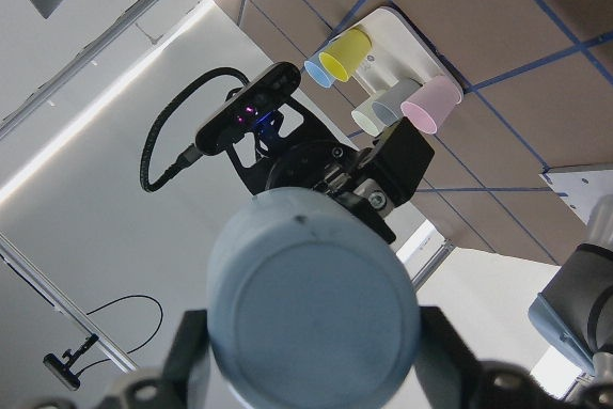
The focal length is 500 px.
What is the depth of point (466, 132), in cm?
96.1
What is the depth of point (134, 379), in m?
0.113
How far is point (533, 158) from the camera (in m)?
0.854
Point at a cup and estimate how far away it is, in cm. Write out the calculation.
Position in the image: (343, 56)
Endpoints: (328, 72), (366, 34)
Size in pixels = sqrt((366 - 328)^2 + (72 - 34)^2) = 54 px
Actual size: about 10.3 cm
Depth = focal length * actual size / size in pixels = 500 * 10.3 / 54 = 95.4 cm
